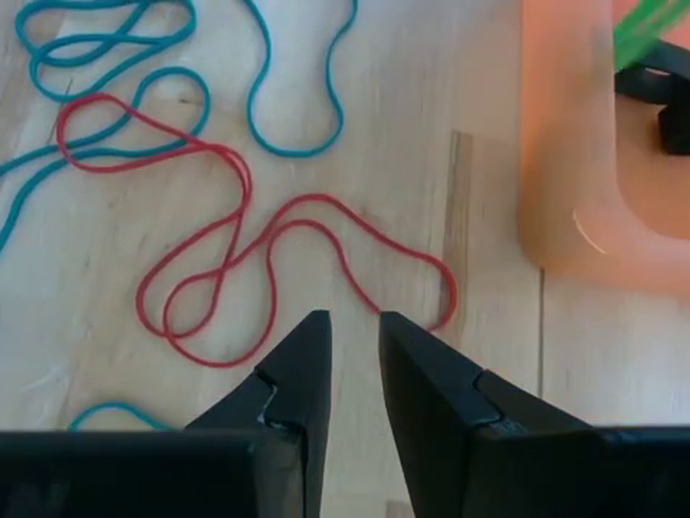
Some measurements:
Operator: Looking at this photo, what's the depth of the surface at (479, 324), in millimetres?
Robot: 193 mm
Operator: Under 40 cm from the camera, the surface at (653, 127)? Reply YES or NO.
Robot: YES
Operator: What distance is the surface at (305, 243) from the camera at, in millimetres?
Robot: 189 mm
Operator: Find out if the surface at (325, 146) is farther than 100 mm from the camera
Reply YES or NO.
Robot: YES
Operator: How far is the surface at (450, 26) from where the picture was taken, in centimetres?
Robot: 22.9 cm
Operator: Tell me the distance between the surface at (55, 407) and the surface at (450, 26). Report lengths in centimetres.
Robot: 23.6 cm
